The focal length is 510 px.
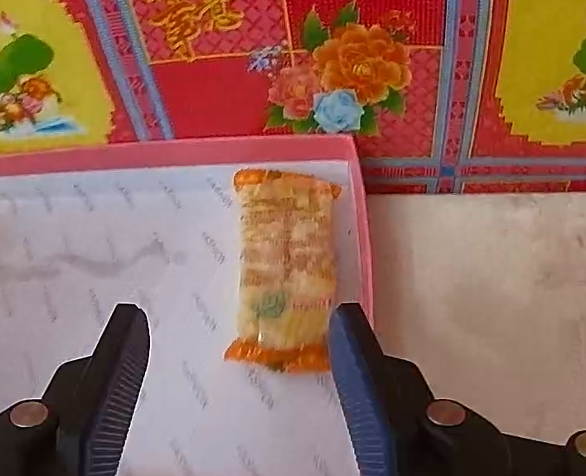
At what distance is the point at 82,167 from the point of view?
26.4 cm

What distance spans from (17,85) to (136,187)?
8.6 centimetres

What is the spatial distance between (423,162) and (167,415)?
0.556 feet

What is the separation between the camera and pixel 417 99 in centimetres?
22.1

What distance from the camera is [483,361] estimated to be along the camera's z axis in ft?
0.650

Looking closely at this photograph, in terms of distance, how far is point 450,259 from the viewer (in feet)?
0.758

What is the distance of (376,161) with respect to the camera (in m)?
0.253

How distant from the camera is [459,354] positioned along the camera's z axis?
20.2cm

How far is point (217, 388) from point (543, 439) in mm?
133

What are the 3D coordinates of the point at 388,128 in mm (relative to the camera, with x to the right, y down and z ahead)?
(46, -51, 235)

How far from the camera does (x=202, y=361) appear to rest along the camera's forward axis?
20.9 centimetres

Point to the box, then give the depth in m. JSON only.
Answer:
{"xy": [75, 292], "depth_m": 0.236}

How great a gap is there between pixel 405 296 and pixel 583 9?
146 mm

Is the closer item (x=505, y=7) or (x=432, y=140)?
(x=505, y=7)

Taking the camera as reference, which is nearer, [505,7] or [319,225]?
[505,7]

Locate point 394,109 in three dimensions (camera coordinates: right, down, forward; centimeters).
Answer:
(4.7, -5.8, 22.6)

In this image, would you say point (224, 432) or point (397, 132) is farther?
point (397, 132)

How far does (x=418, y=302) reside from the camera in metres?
0.220
